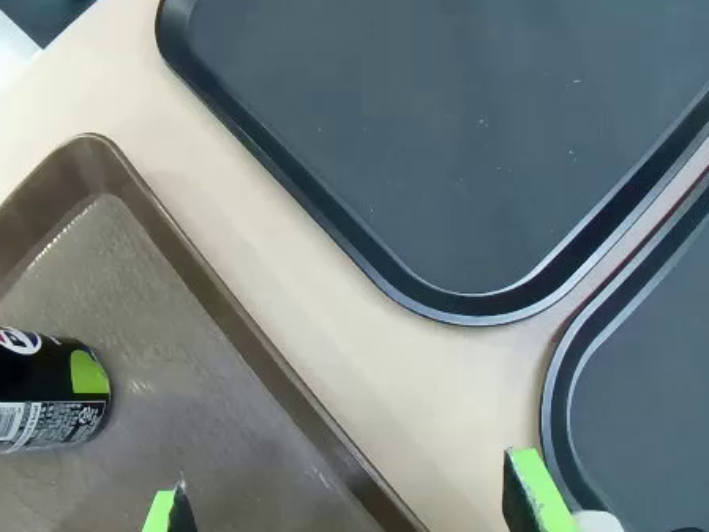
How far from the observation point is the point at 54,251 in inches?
10.49

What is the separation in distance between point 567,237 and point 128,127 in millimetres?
225

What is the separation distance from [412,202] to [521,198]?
50mm

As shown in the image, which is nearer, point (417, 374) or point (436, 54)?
point (417, 374)

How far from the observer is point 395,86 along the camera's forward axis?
0.267 metres

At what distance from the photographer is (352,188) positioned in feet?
0.845

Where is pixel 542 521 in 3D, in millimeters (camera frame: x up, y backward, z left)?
(-49, -101, -38)

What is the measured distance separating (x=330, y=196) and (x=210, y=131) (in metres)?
0.072

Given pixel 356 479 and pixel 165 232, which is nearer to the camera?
pixel 356 479

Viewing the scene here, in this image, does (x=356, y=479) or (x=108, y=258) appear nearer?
(x=356, y=479)

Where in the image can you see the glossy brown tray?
(199, 387)

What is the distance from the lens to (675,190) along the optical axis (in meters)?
0.246

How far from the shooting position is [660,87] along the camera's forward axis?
25.6 centimetres

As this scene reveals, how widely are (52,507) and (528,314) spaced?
24.7 cm

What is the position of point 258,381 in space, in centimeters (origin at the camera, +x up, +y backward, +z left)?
(-5.0, -24.3, 4.2)

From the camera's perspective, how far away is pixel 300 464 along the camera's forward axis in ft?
0.770

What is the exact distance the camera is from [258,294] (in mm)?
255

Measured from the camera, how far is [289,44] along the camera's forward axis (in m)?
0.277
